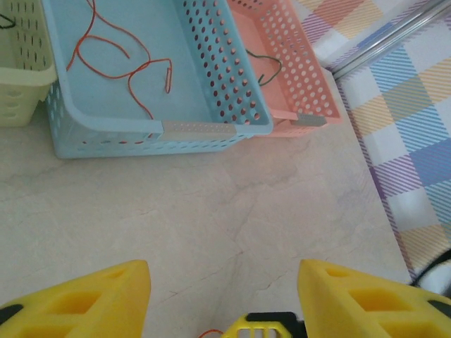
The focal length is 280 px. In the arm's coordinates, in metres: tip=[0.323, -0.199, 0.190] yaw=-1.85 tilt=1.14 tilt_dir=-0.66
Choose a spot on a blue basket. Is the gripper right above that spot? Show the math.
Blue basket: pixel (213, 108)
Spot straight below the gripper: (78, 309)
Gap right in the image ~ 0.100 m
Gap up in the image ~ 0.240 m
Image right, in the arm's axes = (cos(yaw), sin(yaw)) = (cos(-1.85), sin(-1.85)) = (-0.276, -0.961)
Image up, in the arm's axes = (-sin(yaw), cos(yaw)) = (0.961, -0.276)
Move = gap right * image right + gap up * image up = 0.100 * (-0.276, -0.961) + 0.240 * (0.961, -0.276) = (0.203, -0.162) m
Target = tip + move = (0.323, -0.199) + (0.203, -0.162) = (0.526, -0.361) m
Length of the move = sqrt(0.203**2 + (-0.162)**2) = 0.260 m
Lined up (within 0.02 m)? 0.260 >= 0.02, so no
